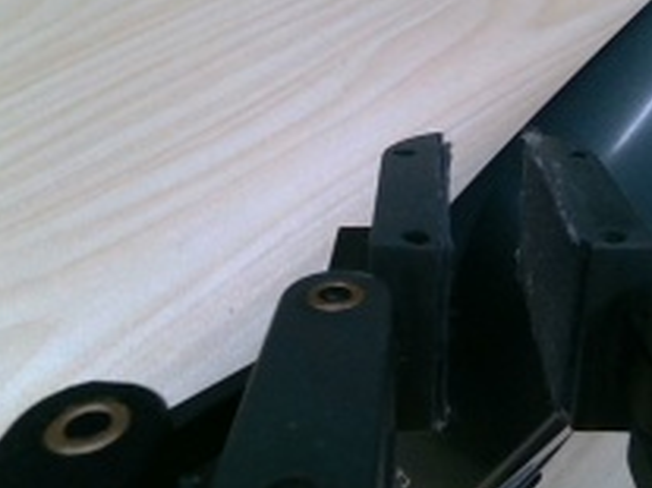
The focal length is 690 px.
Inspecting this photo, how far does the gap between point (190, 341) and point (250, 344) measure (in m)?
0.016

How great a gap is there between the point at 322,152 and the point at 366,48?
5.2cm

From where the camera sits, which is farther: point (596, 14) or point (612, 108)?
point (596, 14)

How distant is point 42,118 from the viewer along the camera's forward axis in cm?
23.5

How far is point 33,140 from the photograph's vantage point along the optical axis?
231 mm

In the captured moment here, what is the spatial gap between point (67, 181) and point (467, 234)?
0.485ft

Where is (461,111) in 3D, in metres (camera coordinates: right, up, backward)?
(0.048, 0.047, -0.237)

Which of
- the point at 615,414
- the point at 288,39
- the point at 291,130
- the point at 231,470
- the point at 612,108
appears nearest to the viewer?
the point at 231,470

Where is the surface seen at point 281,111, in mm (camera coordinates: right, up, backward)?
(-14, 45, -237)

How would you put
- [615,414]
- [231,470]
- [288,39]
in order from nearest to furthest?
[231,470] < [615,414] < [288,39]

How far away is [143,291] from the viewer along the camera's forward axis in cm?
20.4

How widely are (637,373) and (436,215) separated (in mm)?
31

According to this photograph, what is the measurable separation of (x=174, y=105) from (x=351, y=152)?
6.2 cm

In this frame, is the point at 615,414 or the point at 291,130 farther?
the point at 291,130

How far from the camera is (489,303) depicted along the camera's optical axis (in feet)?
0.378

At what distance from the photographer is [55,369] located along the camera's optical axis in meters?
0.193

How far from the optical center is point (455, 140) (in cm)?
23.1

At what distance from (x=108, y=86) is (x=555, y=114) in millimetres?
172

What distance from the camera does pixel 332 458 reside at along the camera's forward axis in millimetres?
56

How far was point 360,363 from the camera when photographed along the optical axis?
2.58 inches

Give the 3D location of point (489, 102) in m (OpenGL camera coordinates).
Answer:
(0.059, 0.051, -0.240)

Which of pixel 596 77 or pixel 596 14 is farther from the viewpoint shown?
pixel 596 14

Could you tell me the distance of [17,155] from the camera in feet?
0.746
